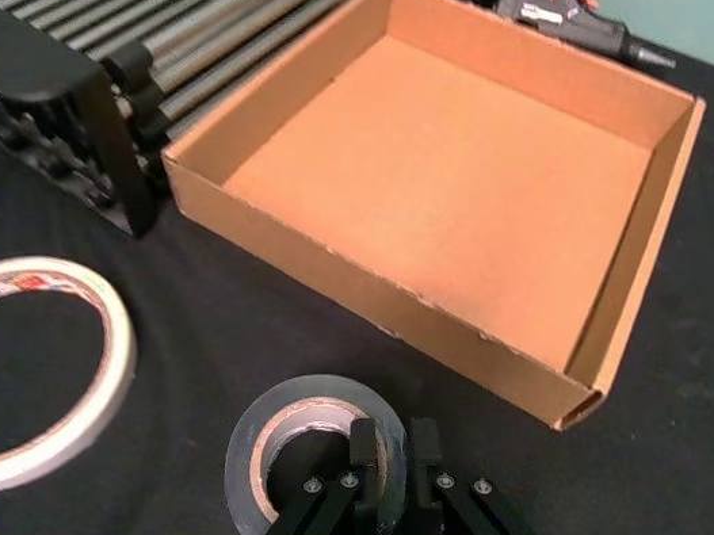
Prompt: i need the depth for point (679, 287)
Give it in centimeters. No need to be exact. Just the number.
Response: 26

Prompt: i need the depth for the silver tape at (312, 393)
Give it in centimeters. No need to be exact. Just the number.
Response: 19

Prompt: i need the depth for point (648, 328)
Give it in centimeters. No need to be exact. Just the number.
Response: 24

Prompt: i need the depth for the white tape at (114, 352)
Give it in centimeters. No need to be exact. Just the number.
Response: 21

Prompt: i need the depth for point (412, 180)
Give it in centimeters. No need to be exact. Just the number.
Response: 28

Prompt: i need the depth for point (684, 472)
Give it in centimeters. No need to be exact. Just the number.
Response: 21

